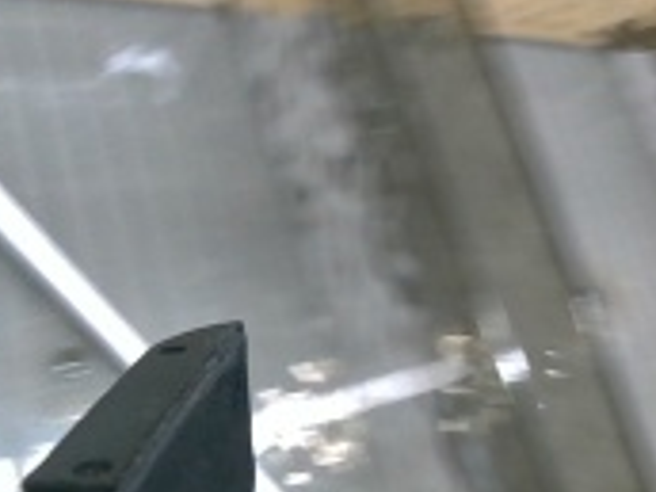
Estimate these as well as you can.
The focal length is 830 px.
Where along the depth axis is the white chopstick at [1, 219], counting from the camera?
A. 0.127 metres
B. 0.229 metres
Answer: B
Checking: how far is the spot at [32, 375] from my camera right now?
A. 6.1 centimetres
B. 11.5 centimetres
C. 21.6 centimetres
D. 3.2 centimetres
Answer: C
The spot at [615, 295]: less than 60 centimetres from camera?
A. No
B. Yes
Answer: B
